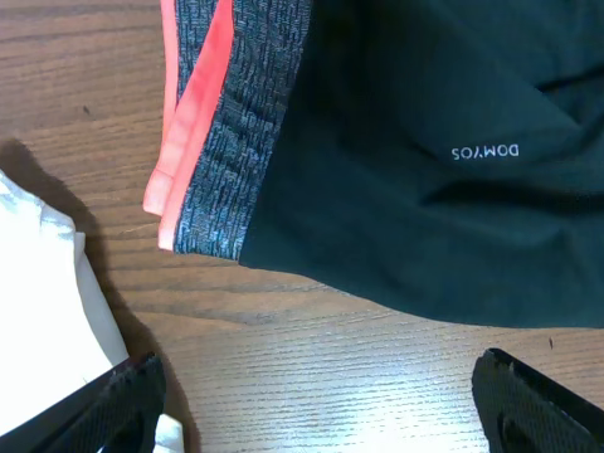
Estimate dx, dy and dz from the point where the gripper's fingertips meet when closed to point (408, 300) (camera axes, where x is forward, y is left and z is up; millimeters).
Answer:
(140, -59, -9)

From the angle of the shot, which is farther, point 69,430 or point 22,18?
point 22,18

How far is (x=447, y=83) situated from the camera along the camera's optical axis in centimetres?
23.1

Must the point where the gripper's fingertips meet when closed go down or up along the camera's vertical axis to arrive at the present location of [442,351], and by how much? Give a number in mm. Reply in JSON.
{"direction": "down", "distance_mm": 41}

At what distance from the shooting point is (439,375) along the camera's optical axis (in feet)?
0.786

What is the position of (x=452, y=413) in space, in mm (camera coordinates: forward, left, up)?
(239, -90, -112)

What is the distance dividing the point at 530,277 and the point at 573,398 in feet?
0.595

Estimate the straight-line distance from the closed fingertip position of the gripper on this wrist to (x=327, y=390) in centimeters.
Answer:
16.5

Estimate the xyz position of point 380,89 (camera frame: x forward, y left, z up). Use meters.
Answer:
(0.238, -0.046, 0.080)

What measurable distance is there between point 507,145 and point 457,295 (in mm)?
91

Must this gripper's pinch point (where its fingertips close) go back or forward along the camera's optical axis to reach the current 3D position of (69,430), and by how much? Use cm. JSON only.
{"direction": "back", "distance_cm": 3.2}

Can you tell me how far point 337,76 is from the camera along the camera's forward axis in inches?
9.39

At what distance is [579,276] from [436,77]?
5.49 inches

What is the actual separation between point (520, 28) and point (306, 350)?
9.00 inches

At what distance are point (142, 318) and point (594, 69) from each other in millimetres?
311

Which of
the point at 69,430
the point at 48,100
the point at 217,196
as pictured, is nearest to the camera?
the point at 69,430

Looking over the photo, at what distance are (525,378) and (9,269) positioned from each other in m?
0.252

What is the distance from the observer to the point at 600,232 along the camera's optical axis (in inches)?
8.73

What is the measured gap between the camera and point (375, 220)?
9.22 inches

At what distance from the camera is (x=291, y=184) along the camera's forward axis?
235 millimetres

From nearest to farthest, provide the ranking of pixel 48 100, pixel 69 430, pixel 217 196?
pixel 69 430 → pixel 217 196 → pixel 48 100

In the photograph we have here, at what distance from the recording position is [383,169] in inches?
9.26

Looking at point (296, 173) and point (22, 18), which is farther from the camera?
point (22, 18)

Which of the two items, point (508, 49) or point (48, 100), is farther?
point (48, 100)

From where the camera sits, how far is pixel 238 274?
0.253 meters

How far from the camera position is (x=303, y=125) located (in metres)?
0.235

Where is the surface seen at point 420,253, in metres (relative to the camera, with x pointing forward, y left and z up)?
(0.232, -0.068, -0.016)
